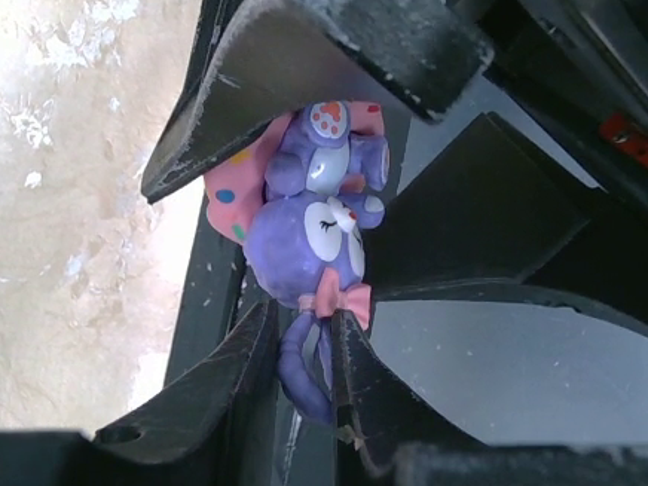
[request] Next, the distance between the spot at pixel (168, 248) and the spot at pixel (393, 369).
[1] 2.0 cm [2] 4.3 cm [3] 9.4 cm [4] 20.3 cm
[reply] 4
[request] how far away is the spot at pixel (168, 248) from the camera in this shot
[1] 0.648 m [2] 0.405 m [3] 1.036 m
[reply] 2
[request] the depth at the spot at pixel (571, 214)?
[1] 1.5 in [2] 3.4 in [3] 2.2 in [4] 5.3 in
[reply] 4
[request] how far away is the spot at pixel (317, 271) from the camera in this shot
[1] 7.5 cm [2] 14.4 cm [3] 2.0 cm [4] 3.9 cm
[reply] 2
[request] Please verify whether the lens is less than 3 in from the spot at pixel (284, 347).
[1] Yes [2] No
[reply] 2
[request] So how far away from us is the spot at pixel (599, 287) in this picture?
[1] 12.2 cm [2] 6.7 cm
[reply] 1
